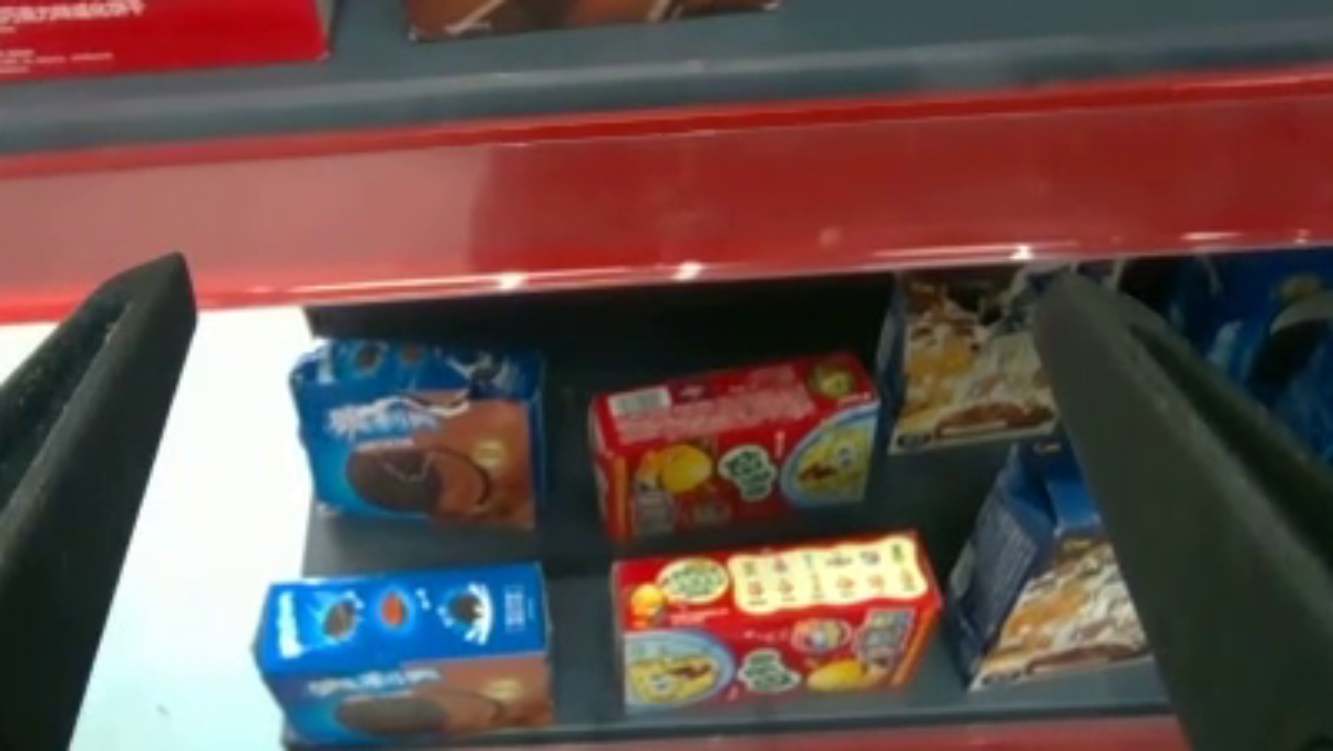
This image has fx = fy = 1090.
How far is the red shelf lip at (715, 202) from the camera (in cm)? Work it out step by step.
Actual size: about 3.9 cm
Edges: (710, 111), (720, 277)
Apparent size = sqrt((720 - 710)^2 + (277 - 111)^2) = 166 px
Distance = focal length * actual size / apparent size = 1090 * 3.9 / 166 = 25.6 cm
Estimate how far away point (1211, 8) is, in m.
0.240
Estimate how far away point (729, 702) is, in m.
0.527
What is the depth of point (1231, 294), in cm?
53.5
